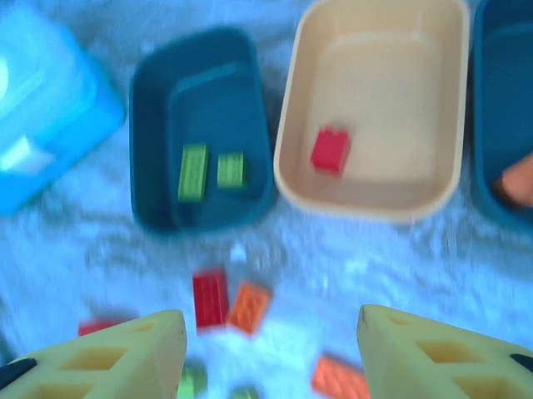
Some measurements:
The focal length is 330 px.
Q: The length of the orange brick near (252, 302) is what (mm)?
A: ~47 millimetres
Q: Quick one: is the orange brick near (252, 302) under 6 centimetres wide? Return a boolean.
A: True
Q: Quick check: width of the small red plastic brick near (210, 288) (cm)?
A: ~3.6 centimetres
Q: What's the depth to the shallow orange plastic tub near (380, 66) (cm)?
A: ~37.5 centimetres
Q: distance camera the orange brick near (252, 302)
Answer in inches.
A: ~13.3 inches
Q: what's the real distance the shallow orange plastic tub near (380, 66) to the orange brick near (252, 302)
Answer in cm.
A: ~30.3 centimetres
